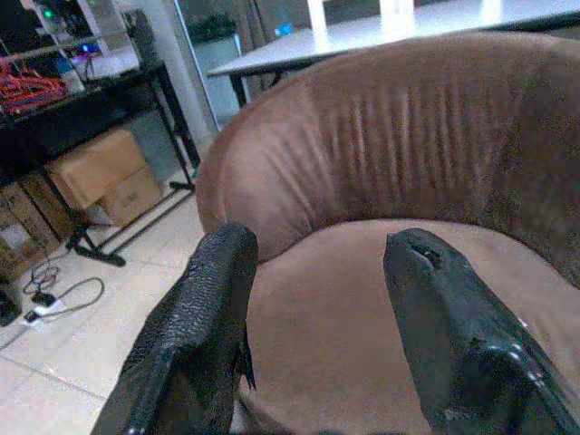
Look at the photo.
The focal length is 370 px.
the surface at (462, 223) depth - 785 millimeters.
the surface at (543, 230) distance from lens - 633 millimeters.
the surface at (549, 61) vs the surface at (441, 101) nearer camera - The surface at (549, 61).
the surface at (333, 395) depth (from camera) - 523 millimeters.
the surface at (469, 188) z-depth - 746 millimeters.
